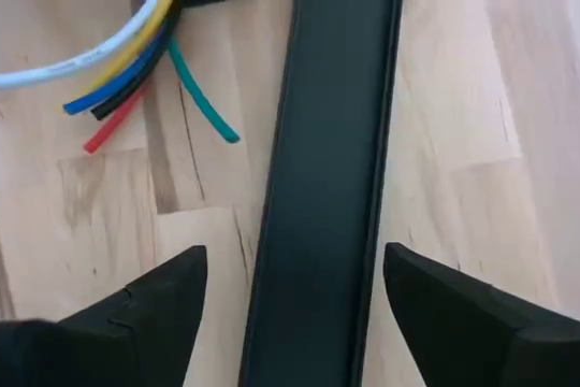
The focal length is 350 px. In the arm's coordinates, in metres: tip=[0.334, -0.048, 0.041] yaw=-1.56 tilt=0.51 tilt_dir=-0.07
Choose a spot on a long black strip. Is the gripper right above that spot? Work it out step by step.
Long black strip: at (306, 328)
Where the gripper would land: (282, 253)
Offset right in the image ~ 0.011 m
Offset up in the image ~ -0.032 m
Image right, in the arm's axes = (cos(yaw), sin(yaw)) = (cos(-1.56), sin(-1.56)) = (0.011, -1.000)
Image up, in the arm's axes = (-sin(yaw), cos(yaw)) = (1.000, 0.011)
Move = offset right * image right + offset up * image up = 0.011 * (0.011, -1.000) + (-0.032) * (1.000, 0.011) = (-0.032, -0.011) m
Goal = tip + move = (0.334, -0.048) + (-0.032, -0.011) = (0.302, -0.059) m
Distance to move = sqrt((-0.032)**2 + (-0.011)**2) = 0.034 m
Lined up (within 0.02 m)? 0.034 >= 0.02, so no
